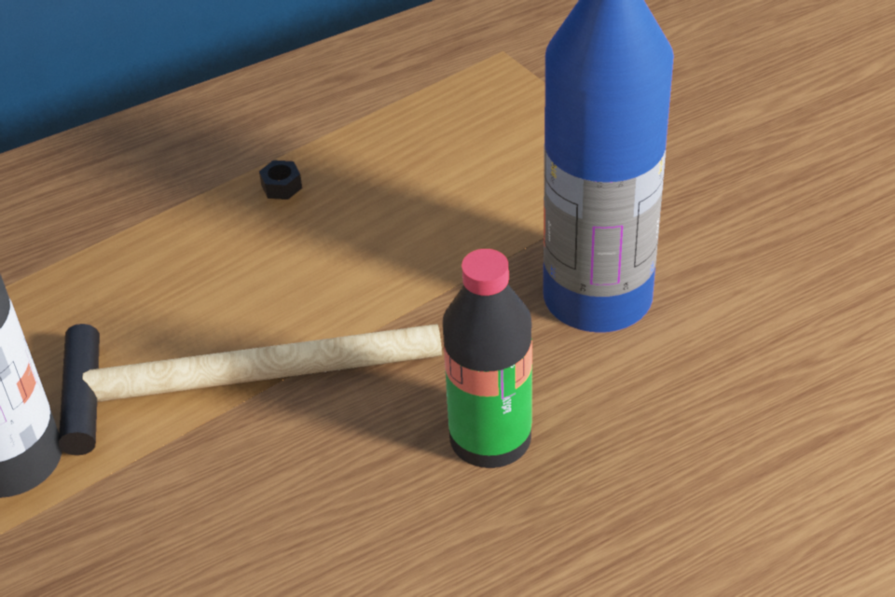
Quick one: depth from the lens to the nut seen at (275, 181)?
124.6 cm
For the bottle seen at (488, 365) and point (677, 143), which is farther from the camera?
point (677, 143)
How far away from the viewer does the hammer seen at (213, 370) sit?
108.8 cm
